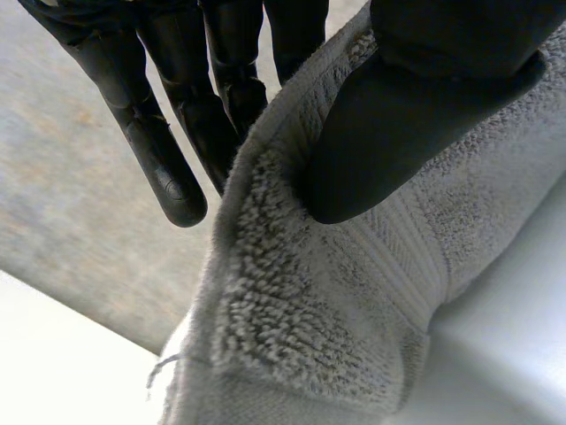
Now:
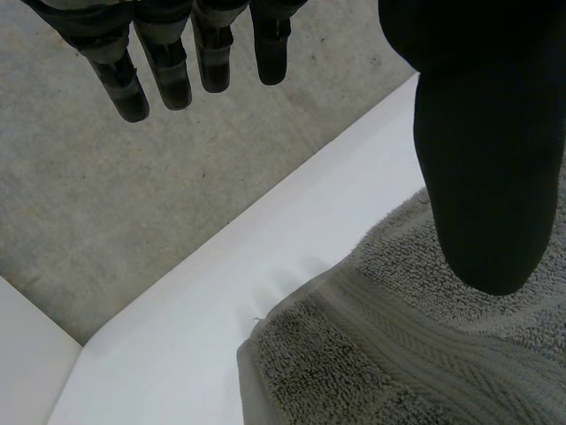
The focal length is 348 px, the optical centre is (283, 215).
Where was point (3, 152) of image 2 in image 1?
[62, 220]
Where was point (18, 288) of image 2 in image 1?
[98, 322]
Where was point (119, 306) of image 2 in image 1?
[179, 319]
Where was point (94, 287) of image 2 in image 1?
[156, 308]
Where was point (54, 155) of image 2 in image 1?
[101, 212]
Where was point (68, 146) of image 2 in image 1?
[110, 202]
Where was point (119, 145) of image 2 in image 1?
[150, 191]
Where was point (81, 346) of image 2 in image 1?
[158, 356]
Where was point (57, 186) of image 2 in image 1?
[109, 236]
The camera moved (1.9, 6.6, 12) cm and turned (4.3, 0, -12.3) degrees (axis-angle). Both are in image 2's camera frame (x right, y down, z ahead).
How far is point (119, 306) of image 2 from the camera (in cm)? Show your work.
Match in image 1: (179, 319)
Lens distortion: small
Without the rotation = (179, 319) rotated by (-4.3, 0, 12.3) degrees = (154, 323)
Disparity in x = 154 - 119 = 35 px
Pixels from centre = 154 - 283 = -129 px
Depth = (focal length * move right - pixels from centre * move ahead) / disparity = (348 * 1.9 - (-129) * 12) / 35 = (661.2 - (-1548)) / 35 = 2209.2 / 35 = 63.1 cm
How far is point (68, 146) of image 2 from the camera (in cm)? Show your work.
Match in image 1: (110, 202)
Lens distortion: small
Without the rotation = (110, 202) rotated by (-4.3, 0, 12.3) degrees = (115, 192)
Disparity in x = 115 - 68 = 47 px
Pixels from centre = 115 - 283 = -168 px
Depth = (focal length * move right - pixels from centre * move ahead) / disparity = (348 * 1.9 - (-168) * 12) / 47 = (661.2 - (-2016)) / 47 = 2677.2 / 47 = 57.0 cm
